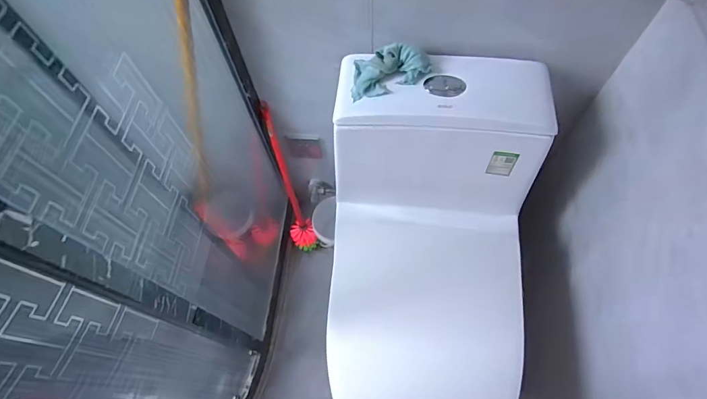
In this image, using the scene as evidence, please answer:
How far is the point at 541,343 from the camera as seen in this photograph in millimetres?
887

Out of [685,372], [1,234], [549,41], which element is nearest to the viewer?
[1,234]

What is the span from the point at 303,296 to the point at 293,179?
0.352 m

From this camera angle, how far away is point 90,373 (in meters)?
0.473

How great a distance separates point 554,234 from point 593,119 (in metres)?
0.264

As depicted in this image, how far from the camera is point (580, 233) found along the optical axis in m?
0.790

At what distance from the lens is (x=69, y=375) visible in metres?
0.440

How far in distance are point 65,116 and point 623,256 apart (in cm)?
80.9

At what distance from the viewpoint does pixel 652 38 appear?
624 mm

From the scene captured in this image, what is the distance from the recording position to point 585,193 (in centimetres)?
78.3

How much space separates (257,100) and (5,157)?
0.593m

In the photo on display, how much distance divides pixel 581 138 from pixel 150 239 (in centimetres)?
81.7

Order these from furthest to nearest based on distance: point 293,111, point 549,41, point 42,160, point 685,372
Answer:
point 293,111
point 549,41
point 685,372
point 42,160

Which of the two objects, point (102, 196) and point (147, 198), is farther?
point (147, 198)

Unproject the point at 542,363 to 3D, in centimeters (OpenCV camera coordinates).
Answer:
(43.6, 37.8, 88.3)

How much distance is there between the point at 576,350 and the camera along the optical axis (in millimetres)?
780

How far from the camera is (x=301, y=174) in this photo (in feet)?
3.829

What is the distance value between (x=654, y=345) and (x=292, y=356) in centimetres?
82.5

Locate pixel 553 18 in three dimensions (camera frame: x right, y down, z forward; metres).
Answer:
(0.357, -0.323, 0.686)

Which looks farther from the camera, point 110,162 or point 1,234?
point 110,162

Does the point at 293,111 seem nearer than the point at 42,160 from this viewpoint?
No

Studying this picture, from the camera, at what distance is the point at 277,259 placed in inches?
44.06

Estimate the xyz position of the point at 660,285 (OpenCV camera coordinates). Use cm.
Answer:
(45.5, 12.8, 56.7)
